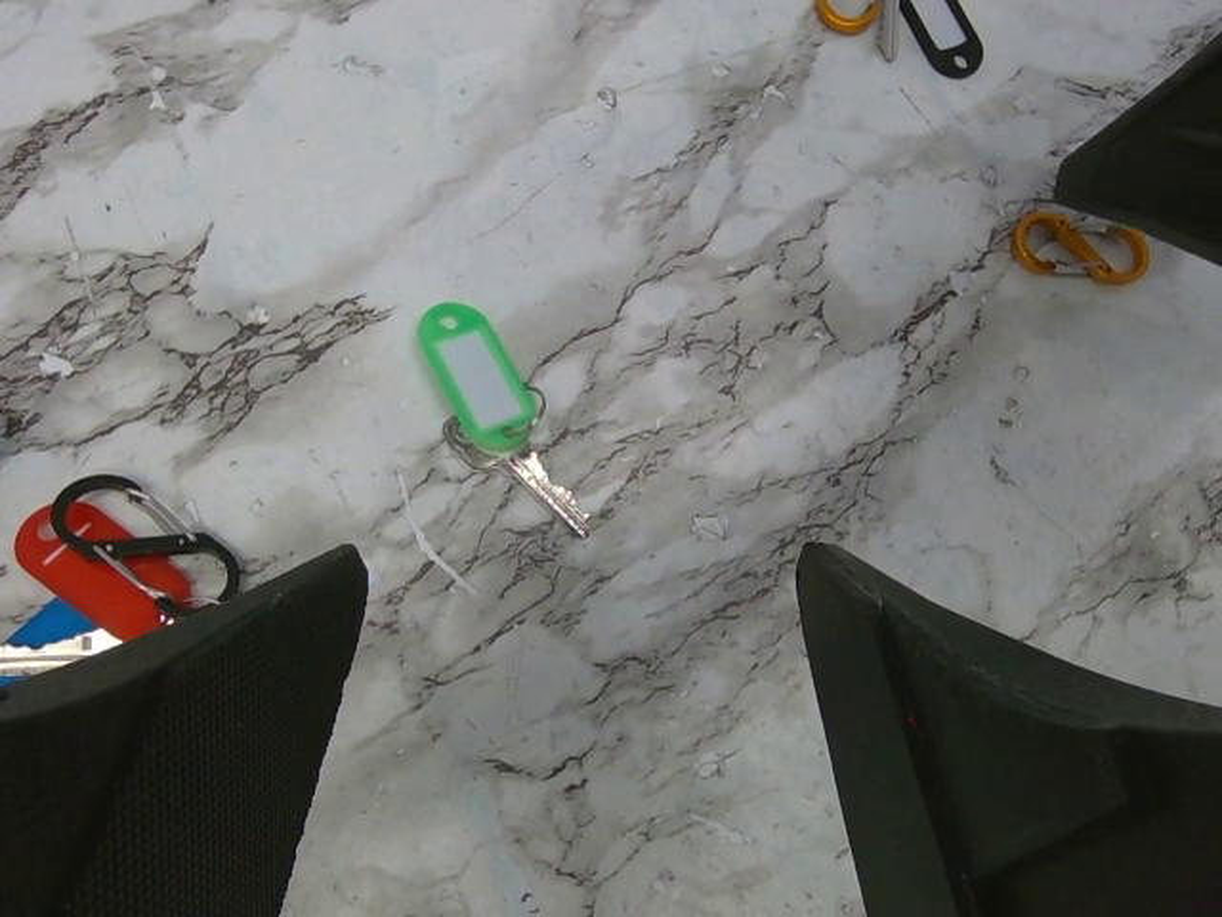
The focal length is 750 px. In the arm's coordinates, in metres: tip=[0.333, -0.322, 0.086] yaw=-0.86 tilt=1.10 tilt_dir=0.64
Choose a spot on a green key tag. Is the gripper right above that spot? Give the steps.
Green key tag: pixel (485, 390)
Where the gripper would land: (558, 584)
Gap right in the image ≈ -0.023 m
Gap up in the image ≈ 0.055 m
Image right, in the arm's axes = (cos(yaw), sin(yaw)) = (cos(-0.86), sin(-0.86)) = (0.652, -0.758)
Image up, in the arm's axes = (-sin(yaw), cos(yaw)) = (0.758, 0.652)
Move = gap right × image right + gap up × image up = -0.023 × (0.652, -0.758) + 0.055 × (0.758, 0.652) = (0.027, 0.053) m
Target = tip + move = (0.333, -0.322) + (0.027, 0.053) = (0.360, -0.269) m
Length of the move = √(0.027² + 0.053²) = 0.059 m
Lined up (within 0.02 m)? 0.059 ≥ 0.02, so no
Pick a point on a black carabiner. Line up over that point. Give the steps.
Black carabiner: pixel (180, 543)
Where the gripper would land: (558, 584)
Gap right in the image ≈ -0.102 m
Gap up in the image ≈ 0.010 m
Image right, in the arm's axes = (cos(yaw), sin(yaw)) = (cos(-0.86), sin(-0.86)) = (0.652, -0.758)
Image up, in the arm's axes = (-sin(yaw), cos(yaw)) = (0.758, 0.652)
Move = gap right × image right + gap up × image up = -0.102 × (0.652, -0.758) + 0.010 × (0.758, 0.652) = (-0.059, 0.084) m
Target = tip + move = (0.333, -0.322) + (-0.059, 0.084) = (0.274, -0.238) m
Length of the move = √((-0.059)² + 0.084²) = 0.103 m
Lined up before moving (within 0.02 m)? 0.103 ≥ 0.02, so no
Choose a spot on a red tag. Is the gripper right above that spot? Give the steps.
Red tag: pixel (86, 583)
Where the gripper would land: (558, 584)
Gap right in the image ≈ -0.123 m
Gap up in the image ≈ -0.001 m
Image right, in the arm's axes = (cos(yaw), sin(yaw)) = (cos(-0.86), sin(-0.86)) = (0.652, -0.758)
Image up, in the arm's axes = (-sin(yaw), cos(yaw)) = (0.758, 0.652)
Move = gap right × image right + gap up × image up = -0.123 × (0.652, -0.758) + (-0.001) × (0.758, 0.652) = (-0.081, 0.093) m
Target = tip + move = (0.333, -0.322) + (-0.081, 0.093) = (0.252, -0.229) m
Length of the move = √((-0.081)² + 0.093²) = 0.123 m
Lined up (within 0.02 m)? 0.123 ≥ 0.02, so no
